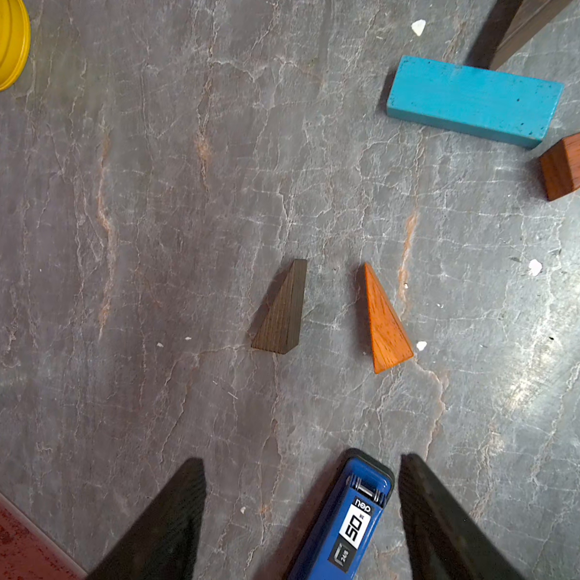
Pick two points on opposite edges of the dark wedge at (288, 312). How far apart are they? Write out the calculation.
Real size ≈ 5.9 cm
Edges: (271, 351), (307, 270)
Size in pixels = √((307 - 271)² + (351 - 270)²) = 89 px
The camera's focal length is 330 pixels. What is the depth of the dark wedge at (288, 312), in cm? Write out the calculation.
Depth = focal length × real size / size in pixels = 330 × 5.9 / 89 = 21.9 cm
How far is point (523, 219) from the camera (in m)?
0.20
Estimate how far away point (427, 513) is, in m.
0.07
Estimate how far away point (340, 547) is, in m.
0.20
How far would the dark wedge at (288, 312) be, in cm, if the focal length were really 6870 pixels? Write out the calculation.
Depth = focal length × real size / size in pixels = 6870 × 5.9 / 89 = 455.4 cm
